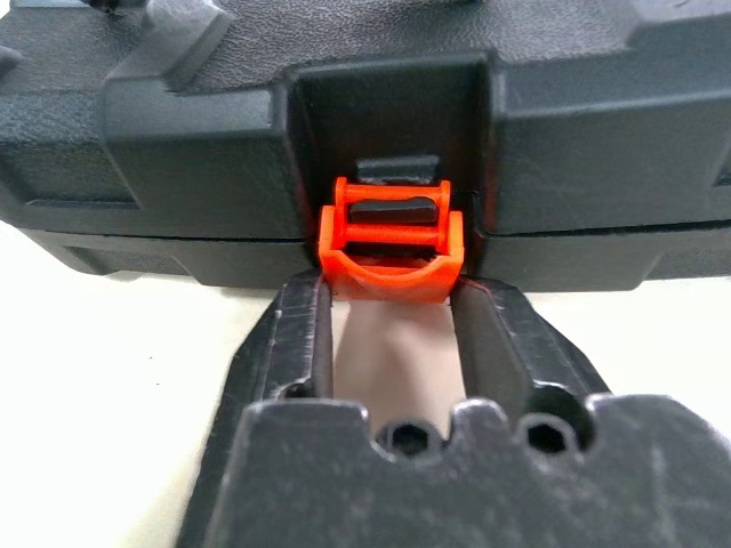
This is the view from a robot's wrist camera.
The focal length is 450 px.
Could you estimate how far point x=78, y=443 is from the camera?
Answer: about 10.9 centimetres
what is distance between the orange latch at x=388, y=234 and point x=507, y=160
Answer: about 2.6 centimetres
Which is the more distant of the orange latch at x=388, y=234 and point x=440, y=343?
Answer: point x=440, y=343
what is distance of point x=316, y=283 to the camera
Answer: about 8.9 centimetres
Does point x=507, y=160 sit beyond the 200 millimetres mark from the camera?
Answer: no
